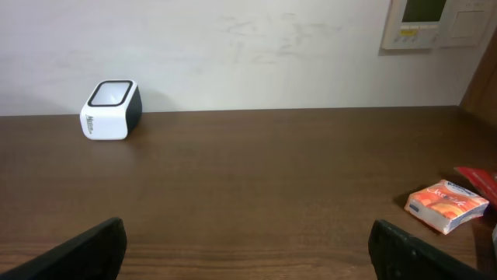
Q: How far to go forward till I'm level with the small orange packet? Write numbers in words.
A: one hundred seventy-four millimetres
Q: How far to go forward till I'm level with the red bag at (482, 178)? Write numbers in words.
A: two hundred nineteen millimetres
Q: Should the hand be moved left or right to match up with the small orange packet?
A: right
